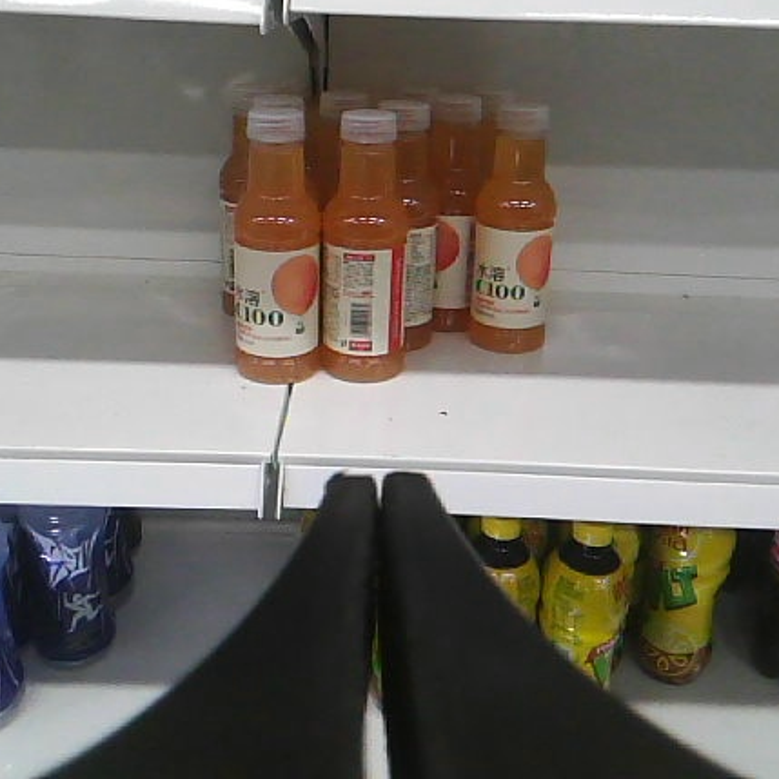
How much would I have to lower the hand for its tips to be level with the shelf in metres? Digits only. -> 0.232
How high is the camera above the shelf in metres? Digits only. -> 0.306
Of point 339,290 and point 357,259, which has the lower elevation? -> point 339,290
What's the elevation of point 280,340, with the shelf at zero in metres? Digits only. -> 0.034
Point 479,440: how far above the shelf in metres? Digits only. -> 0.000
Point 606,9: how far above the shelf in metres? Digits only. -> 0.277
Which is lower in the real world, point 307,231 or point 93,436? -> point 93,436
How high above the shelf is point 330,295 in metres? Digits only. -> 0.065
